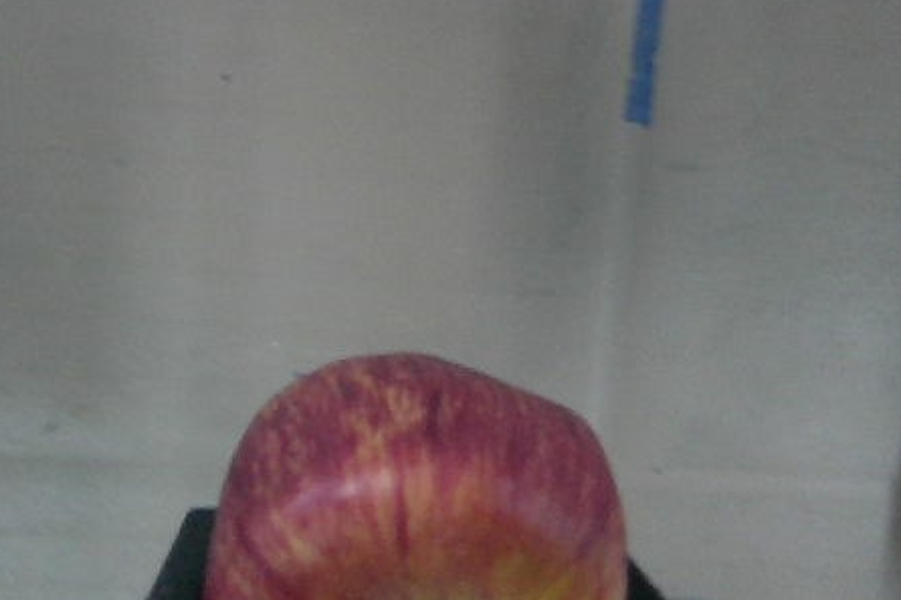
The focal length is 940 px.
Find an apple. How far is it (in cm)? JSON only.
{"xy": [419, 544], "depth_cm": 11.4}
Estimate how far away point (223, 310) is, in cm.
34.0
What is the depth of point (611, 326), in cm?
35.2
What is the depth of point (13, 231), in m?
0.334
